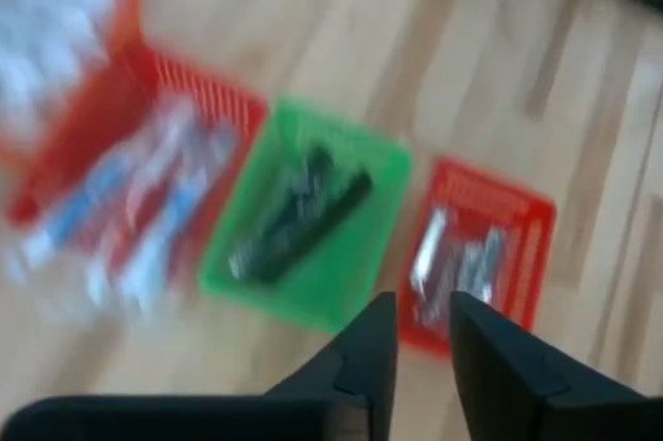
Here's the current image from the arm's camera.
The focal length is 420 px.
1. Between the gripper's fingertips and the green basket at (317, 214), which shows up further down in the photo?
the gripper's fingertips
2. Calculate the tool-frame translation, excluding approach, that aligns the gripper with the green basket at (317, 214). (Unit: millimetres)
left 72, down 45
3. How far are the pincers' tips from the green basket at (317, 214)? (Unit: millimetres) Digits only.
252
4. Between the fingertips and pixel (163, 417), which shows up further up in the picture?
the fingertips
